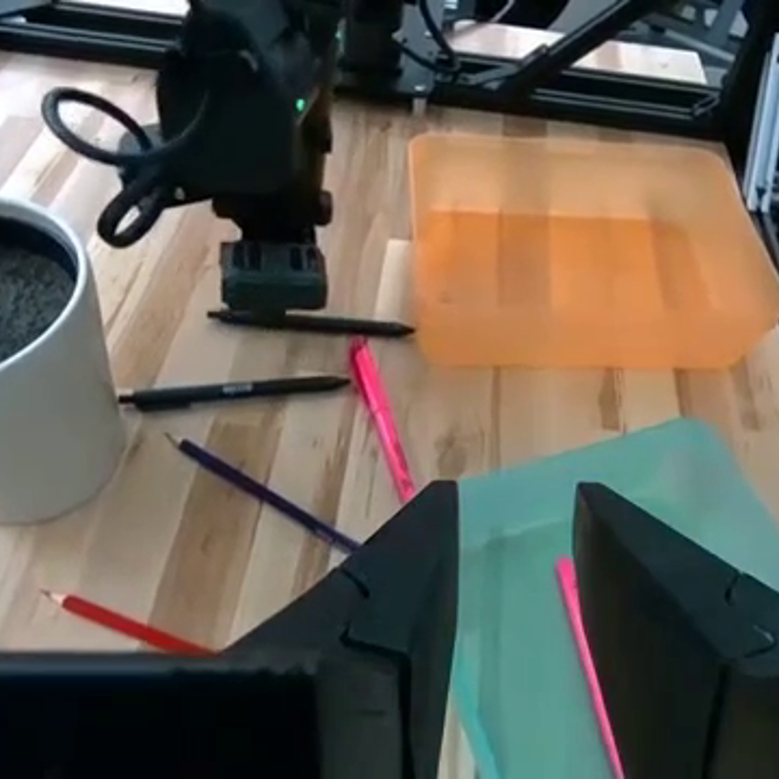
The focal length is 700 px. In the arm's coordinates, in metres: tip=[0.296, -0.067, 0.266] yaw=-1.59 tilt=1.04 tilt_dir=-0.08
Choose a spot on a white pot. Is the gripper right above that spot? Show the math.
White pot: at (9, 436)
Going straight down, the gripper lands: below the image
Offset right in the image ≈ -0.202 m
Offset up in the image ≈ 0.134 m
Image right, in the arm's axes = (cos(yaw), sin(yaw)) = (cos(-1.59), sin(-1.59)) = (-0.019, -1.000)
Image up, in the arm's axes = (-sin(yaw), cos(yaw)) = (1.000, -0.019)
Move = offset right × image right + offset up × image up = -0.202 × (-0.019, -1.000) + 0.134 × (1.000, -0.019) = (0.138, 0.199) m
Target = tip + move = (0.296, -0.067) + (0.138, 0.199) = (0.434, 0.132) m
Distance to move = √(0.138² + 0.199²) = 0.242 m
Lined up (within 0.02 m)? 0.242 ≥ 0.02, so no
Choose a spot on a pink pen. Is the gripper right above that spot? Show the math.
Pink pen: at (360, 355)
Going straight down, the gripper lands: below the image
Offset right in the image ≈ -0.055 m
Offset up in the image ≈ 0.273 m
Image right, in the arm's axes = (cos(yaw), sin(yaw)) = (cos(-1.59), sin(-1.59)) = (-0.019, -1.000)
Image up, in the arm's axes = (-sin(yaw), cos(yaw)) = (1.000, -0.019)
Move = offset right × image right + offset up × image up = -0.055 × (-0.019, -1.000) + 0.273 × (1.000, -0.019) = (0.274, 0.050) m
Target = tip + move = (0.296, -0.067) + (0.274, 0.050) = (0.570, -0.017) m
Distance to move = √(0.274² + 0.050²) = 0.279 m
Lined up (within 0.02 m)? 0.279 ≥ 0.02, so no
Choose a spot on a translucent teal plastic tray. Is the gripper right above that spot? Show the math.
Translucent teal plastic tray: at (518, 689)
Going straight down, the gripper lands: below the image
Offset right in the image ≈ 0.046 m
Offset up in the image ≈ 0.059 m
Image right, in the arm's axes = (cos(yaw), sin(yaw)) = (cos(-1.59), sin(-1.59)) = (-0.019, -1.000)
Image up, in the arm's axes = (-sin(yaw), cos(yaw)) = (1.000, -0.019)
Move = offset right × image right + offset up × image up = 0.046 × (-0.019, -1.000) + 0.059 × (1.000, -0.019) = (0.058, -0.047) m
Target = tip + move = (0.296, -0.067) + (0.058, -0.047) = (0.354, -0.114) m
Distance to move = √(0.058² + (-0.047)²) = 0.075 m
Lined up (within 0.02 m)? 0.075 ≥ 0.02, so no
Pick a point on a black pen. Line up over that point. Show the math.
Black pen: at (159, 399)
Going straight down, the gripper lands: below the image
Offset right in the image ≈ -0.178 m
Offset up in the image ≈ 0.227 m
Image right, in the arm's axes = (cos(yaw), sin(yaw)) = (cos(-1.59), sin(-1.59)) = (-0.019, -1.000)
Image up, in the arm's axes = (-sin(yaw), cos(yaw)) = (1.000, -0.019)
Move = offset right × image right + offset up × image up = -0.178 × (-0.019, -1.000) + 0.227 × (1.000, -0.019) = (0.230, 0.174) m
Target = tip + move = (0.296, -0.067) + (0.230, 0.174) = (0.526, 0.107) m
Distance to move = √(0.230² + 0.174²) = 0.288 m
Lined up before the move (within 0.02 m)? 0.288 ≥ 0.02, so no
